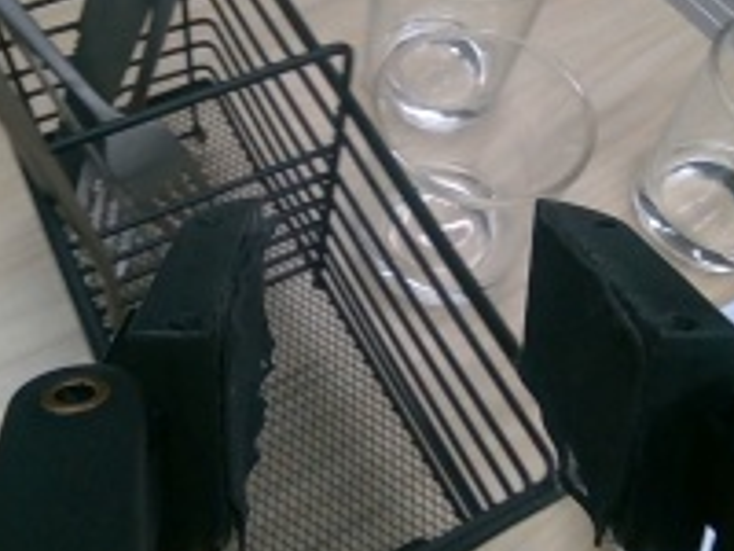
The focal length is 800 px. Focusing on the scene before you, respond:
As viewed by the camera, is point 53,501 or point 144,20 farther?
point 144,20

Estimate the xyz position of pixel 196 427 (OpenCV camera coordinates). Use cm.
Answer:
(-1.6, 1.4, 7.7)

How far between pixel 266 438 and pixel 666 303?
223 millimetres

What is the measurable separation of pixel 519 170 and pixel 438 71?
2.03 inches

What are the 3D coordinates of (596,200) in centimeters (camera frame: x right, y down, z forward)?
(10.0, -3.3, 35.2)

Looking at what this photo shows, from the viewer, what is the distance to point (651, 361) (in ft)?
0.249

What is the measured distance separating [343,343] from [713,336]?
0.237m

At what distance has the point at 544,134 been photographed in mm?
295

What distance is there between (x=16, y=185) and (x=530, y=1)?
0.716ft

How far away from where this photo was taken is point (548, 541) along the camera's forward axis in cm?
28.2

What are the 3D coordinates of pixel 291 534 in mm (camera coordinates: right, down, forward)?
(-26, 87, 273)

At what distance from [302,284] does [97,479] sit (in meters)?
0.256

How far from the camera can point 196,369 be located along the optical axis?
75 mm

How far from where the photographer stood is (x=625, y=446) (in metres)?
0.081

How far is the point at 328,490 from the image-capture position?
282 millimetres

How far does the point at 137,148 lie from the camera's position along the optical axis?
236 mm

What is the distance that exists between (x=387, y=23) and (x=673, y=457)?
0.265 m

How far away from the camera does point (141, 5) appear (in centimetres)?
24.1

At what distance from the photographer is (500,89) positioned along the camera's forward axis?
308 mm
